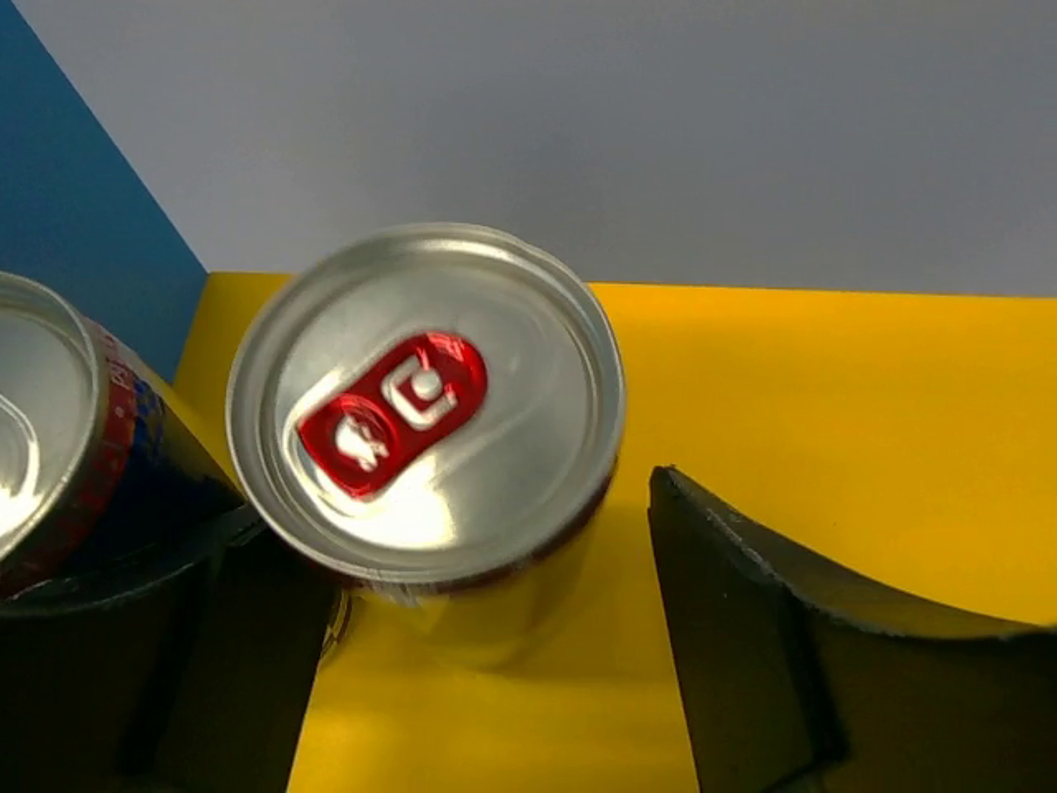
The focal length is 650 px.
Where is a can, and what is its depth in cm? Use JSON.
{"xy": [426, 397], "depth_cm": 8.5}
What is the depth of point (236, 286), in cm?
25.1
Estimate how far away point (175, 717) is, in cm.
7.7
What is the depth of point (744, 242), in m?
0.394
